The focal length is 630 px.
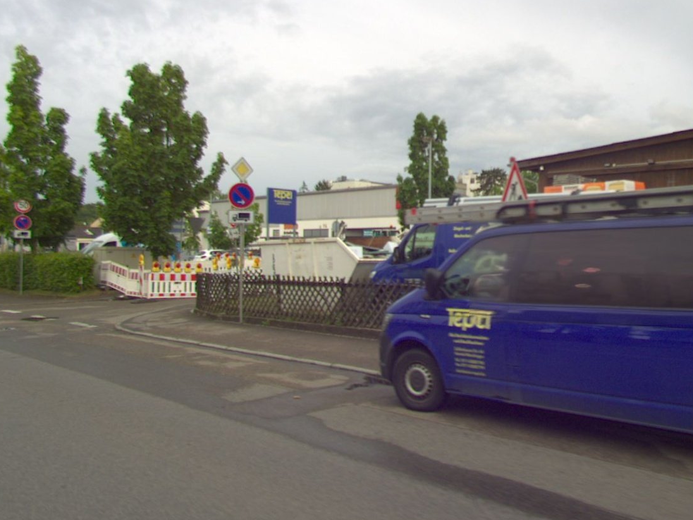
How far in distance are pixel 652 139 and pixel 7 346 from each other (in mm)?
19932

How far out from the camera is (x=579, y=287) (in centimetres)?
516

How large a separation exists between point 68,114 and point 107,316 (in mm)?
15978

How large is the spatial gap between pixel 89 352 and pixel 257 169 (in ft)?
24.3

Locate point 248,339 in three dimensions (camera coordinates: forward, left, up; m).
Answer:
(12.71, 1.84, -1.49)

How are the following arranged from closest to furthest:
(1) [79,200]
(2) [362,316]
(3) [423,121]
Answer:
(2) [362,316] < (1) [79,200] < (3) [423,121]

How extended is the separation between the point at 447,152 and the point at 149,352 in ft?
97.3

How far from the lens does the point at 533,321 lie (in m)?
5.43

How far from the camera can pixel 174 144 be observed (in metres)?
26.7

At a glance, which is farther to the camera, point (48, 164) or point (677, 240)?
point (48, 164)

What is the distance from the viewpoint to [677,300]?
177 inches

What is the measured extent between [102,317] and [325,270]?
800cm

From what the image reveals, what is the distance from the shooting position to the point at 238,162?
15098 millimetres

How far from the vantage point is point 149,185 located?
2642cm

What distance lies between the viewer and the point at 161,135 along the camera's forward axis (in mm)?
27140

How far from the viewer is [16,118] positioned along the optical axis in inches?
1148

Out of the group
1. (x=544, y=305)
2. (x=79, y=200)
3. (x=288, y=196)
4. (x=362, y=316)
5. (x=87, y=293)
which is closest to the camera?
(x=544, y=305)

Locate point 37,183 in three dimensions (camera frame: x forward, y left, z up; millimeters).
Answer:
(29414, 13123, 3227)

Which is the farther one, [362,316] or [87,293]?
[87,293]

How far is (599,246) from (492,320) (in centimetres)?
123

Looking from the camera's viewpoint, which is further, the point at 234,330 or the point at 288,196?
the point at 288,196

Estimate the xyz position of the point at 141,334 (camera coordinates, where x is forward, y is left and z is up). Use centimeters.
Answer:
(1457, 437, -157)

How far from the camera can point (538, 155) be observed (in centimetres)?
2474
